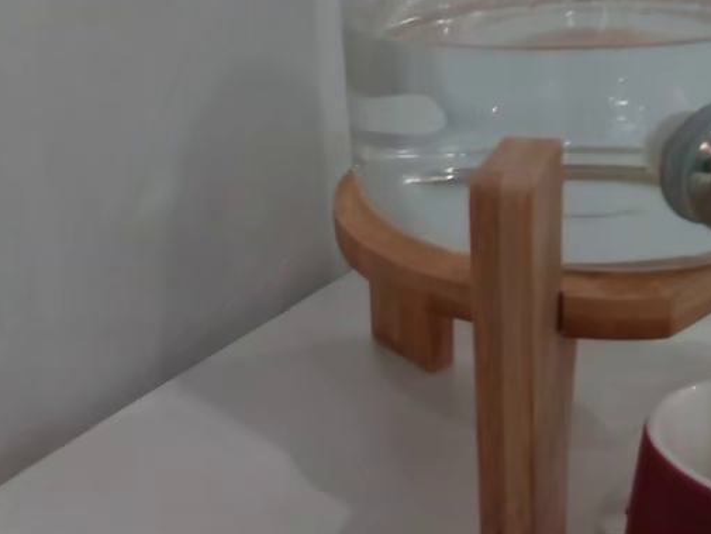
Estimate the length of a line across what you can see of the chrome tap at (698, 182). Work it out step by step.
Real span ≈ 2.7 cm
Endpoints: (698, 109), (698, 223)
Span in the image = 223 - 109 = 114 px
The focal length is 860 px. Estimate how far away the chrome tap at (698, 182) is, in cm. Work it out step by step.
Depth = focal length · real span / span in the image = 860 · 2.7 / 114 = 20.4 cm
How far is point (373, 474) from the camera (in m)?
0.309
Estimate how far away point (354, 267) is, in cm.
26.2
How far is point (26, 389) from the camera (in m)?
0.333
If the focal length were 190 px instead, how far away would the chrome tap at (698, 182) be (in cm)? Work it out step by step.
Depth = focal length · real span / span in the image = 190 · 2.7 / 114 = 4.5 cm
